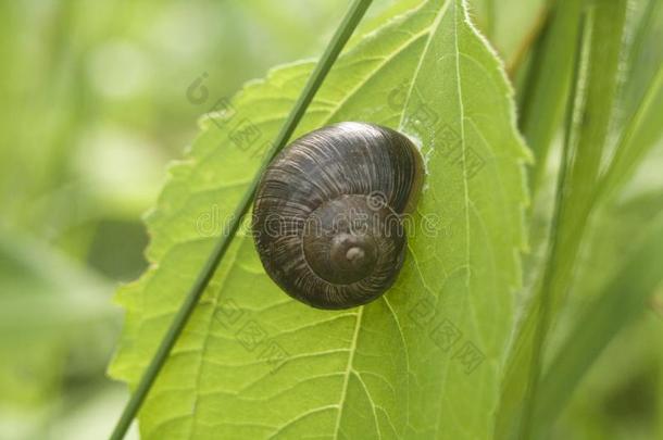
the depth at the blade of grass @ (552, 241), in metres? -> 0.163 metres
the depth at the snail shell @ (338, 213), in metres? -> 0.174 metres
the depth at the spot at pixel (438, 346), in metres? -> 0.158 metres
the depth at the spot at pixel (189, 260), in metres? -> 0.181 metres
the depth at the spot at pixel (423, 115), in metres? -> 0.168 metres
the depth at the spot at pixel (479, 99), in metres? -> 0.159 metres
